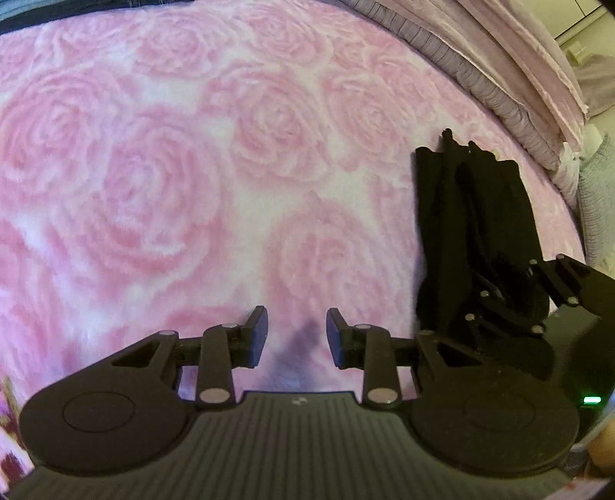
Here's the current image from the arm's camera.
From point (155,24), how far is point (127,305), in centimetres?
27
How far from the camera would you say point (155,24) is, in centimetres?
20
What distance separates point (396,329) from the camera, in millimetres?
209
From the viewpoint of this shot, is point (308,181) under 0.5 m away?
yes
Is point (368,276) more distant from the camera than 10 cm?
yes
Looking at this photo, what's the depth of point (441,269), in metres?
0.22
